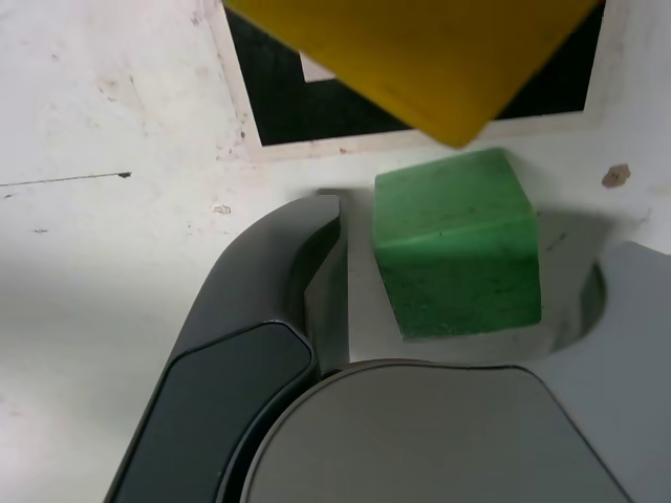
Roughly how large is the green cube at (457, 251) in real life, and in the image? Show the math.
Real span ≈ 5.2 cm
Edges: (442, 161), (472, 332)
Span in pixels = sqrt((472 - 442)^2 + (332 - 161)^2) = 174 px
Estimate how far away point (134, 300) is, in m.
0.184
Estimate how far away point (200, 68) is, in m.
0.118
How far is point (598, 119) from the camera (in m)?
0.117
